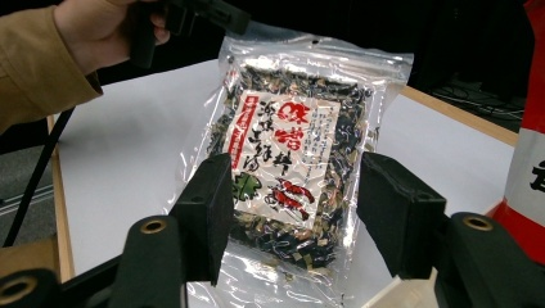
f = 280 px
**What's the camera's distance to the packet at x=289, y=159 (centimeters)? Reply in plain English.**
In camera coordinates, the packet at x=289, y=159 has a depth of 24.3 centimeters.

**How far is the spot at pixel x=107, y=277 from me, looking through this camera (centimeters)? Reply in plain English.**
Measured from the camera, the spot at pixel x=107, y=277 is 6.2 centimeters away.

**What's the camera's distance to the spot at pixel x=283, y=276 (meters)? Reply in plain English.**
The estimated depth of the spot at pixel x=283, y=276 from the camera is 0.228 meters.

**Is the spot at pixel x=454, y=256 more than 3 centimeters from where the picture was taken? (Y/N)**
Y

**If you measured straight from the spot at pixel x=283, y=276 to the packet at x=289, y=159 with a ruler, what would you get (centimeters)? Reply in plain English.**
As the crow flies, the spot at pixel x=283, y=276 to the packet at x=289, y=159 is 9.7 centimeters.

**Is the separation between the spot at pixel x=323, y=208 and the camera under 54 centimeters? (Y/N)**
Y

